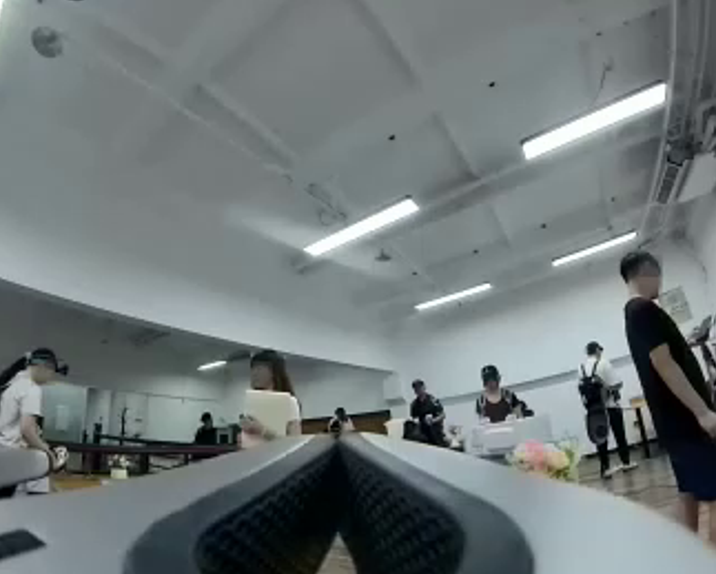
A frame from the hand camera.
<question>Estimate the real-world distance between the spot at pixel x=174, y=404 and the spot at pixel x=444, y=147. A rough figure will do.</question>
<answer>~22 feet</answer>
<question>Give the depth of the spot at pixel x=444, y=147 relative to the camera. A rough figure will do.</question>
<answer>Estimated at 11 feet.</answer>
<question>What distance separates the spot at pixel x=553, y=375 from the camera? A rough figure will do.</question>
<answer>It's about 18 feet away.</answer>
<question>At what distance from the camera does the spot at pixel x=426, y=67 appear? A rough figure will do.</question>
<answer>Close to 9 feet.</answer>
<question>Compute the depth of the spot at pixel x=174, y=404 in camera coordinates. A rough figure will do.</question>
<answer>20 feet or so.</answer>
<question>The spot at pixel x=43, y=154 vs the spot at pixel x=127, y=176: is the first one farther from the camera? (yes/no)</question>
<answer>no</answer>
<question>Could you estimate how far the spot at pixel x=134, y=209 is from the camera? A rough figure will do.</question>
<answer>I'd say 11 feet.</answer>
